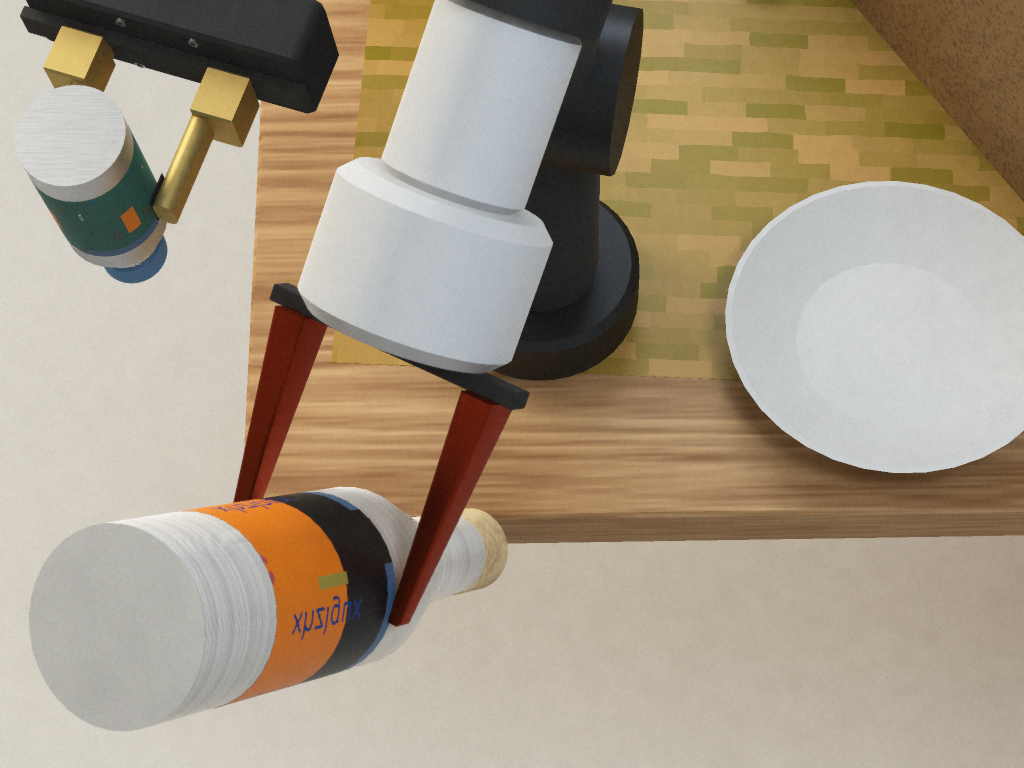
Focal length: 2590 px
[request] From where this photo was taken, how far away is the spot at (909, 108)?
[reply] 4.4 feet
[request] Checking: how far is the plate at (884, 326) from my camera right now?
[reply] 4.2 feet
[request] Is the camera more than 12 feet away from the spot at (800, 605)?
[reply] No
[request] how far is it the bottle at (93, 180) to the spot at (173, 574)
[reply] 1.1 feet
[request] If you measured from the camera, would the spot at (124, 427) or the bottle at (93, 180) be closer?
[reply] The bottle at (93, 180)
[request] Give the 3D distance separating the spot at (741, 309) and the spot at (1021, 189).
[reply] 0.5 feet
